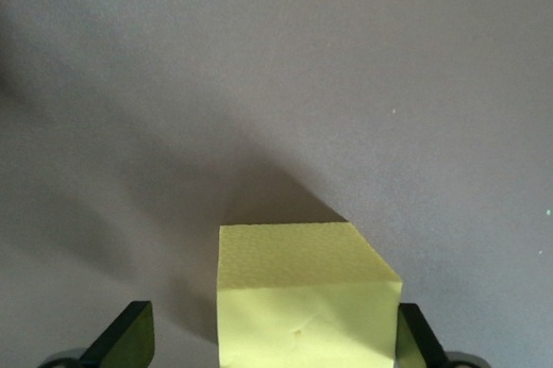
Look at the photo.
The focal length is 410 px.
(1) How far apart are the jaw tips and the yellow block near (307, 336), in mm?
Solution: 36 mm
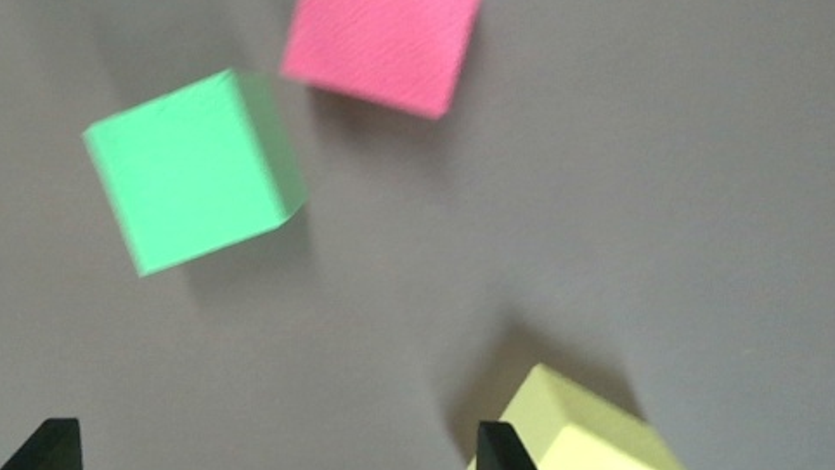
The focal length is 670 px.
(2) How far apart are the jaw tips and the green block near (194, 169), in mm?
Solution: 119 mm
